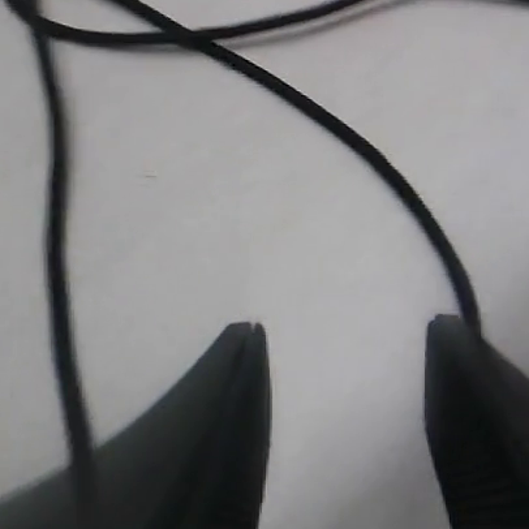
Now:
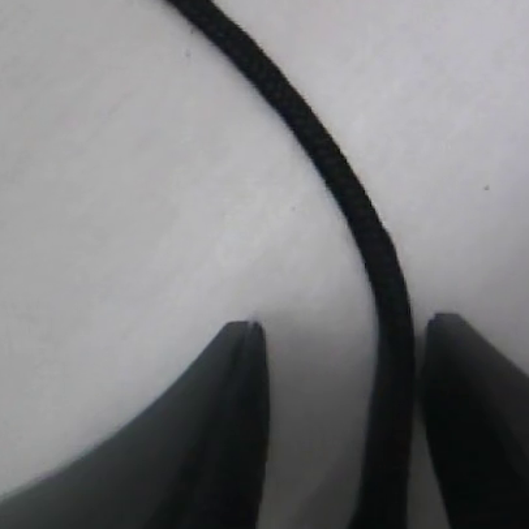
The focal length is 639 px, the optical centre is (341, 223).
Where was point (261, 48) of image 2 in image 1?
[410, 181]
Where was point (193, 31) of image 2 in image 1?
[377, 171]
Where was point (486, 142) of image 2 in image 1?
[519, 233]
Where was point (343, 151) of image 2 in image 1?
[449, 232]
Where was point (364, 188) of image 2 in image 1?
[459, 250]
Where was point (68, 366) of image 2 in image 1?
[311, 323]
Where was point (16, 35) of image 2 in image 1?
[291, 167]
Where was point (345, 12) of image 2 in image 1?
[452, 168]
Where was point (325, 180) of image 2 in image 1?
[440, 244]
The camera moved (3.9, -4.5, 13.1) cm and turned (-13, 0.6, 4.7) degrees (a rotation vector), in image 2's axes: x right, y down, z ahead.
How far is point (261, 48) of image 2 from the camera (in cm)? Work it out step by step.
In image 1: (410, 181)
Lens distortion: small
Without the rotation = (410, 181) rotated by (13, -0.6, -4.7) degrees = (396, 25)
Disparity in x = 396 - 261 = 135 px
Pixels from centre = 396 - 341 = 55 px
Depth = (focal length × move right - pixels from centre × move ahead) / disparity = (639 × 3.9 - 55 × 13.1) / 135 = (2492.1 - 720.5) / 135 = 1771.6 / 135 = 13.1 cm
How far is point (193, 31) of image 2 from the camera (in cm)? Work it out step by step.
In image 1: (377, 171)
Lens distortion: small
Without the rotation = (377, 171) rotated by (13, -0.6, -4.7) degrees = (361, 17)
Disparity in x = 361 - 193 = 168 px
Pixels from centre = 361 - 341 = 20 px
Depth = (focal length × move right - pixels from centre × move ahead) / disparity = (639 × 3.9 - 20 × 13.1) / 168 = (2492.1 - 262) / 168 = 2230.1 / 168 = 13.3 cm
